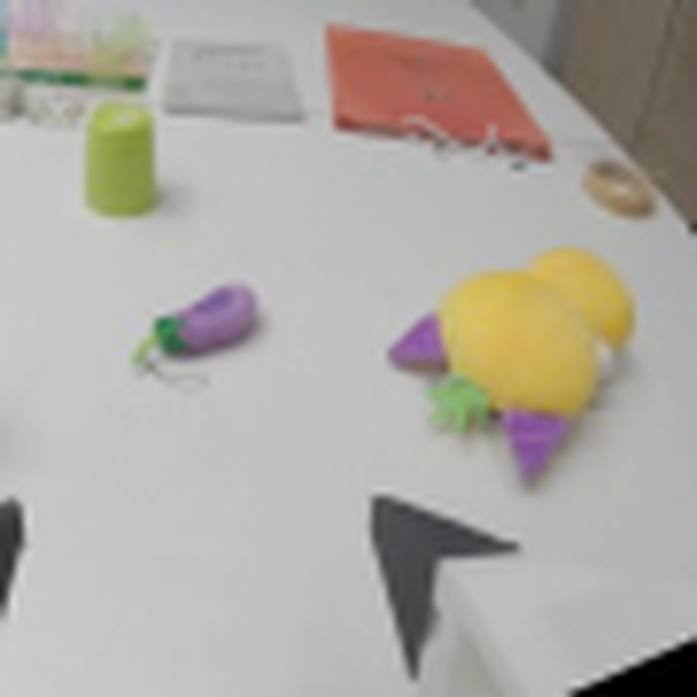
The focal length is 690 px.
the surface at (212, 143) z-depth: 72.2 cm.
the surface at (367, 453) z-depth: 46.3 cm.
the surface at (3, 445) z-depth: 39.4 cm.
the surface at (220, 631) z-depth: 34.9 cm.
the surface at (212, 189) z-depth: 65.5 cm.
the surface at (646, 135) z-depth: 234.1 cm.
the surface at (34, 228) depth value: 55.3 cm.
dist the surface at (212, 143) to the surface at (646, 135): 215.7 cm.
